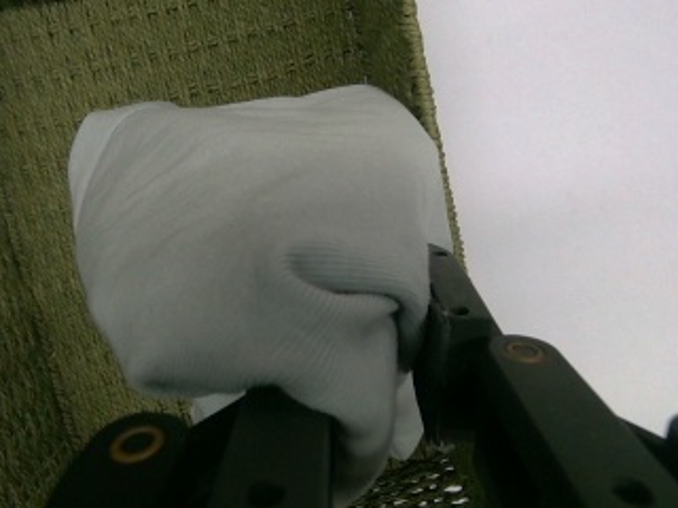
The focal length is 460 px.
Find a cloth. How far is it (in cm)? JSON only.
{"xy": [259, 206], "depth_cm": 7.7}
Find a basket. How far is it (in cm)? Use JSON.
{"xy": [7, 388], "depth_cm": 25.5}
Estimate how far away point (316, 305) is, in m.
0.070
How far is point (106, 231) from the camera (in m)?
0.088
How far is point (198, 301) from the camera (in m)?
0.074
